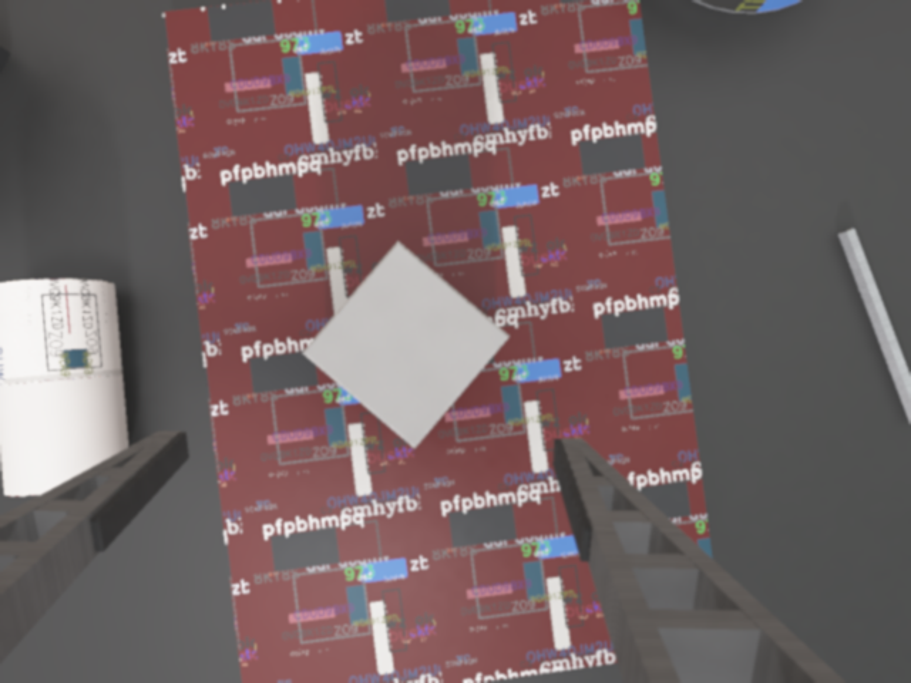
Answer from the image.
According to the wrist camera, the driver bit sits relative to the claw's center line at 0.3 inches up.
Pointing the TCP at the cube at 406,345 means moving it in the image up.
In the gripper's forward direction, the gap from the tips to the book measures 3.3 inches.
Pointing the fingers straight at the book calls for a shift of 1.5 inches to the right and 1.5 inches up.
The battery lies roughly 4.1 inches from the fingertips.
In camera coordinates, the cube at 406,345 has a depth of 6.4 inches.
The distance from the fingertips to the point at 158,389 is 4.4 inches.
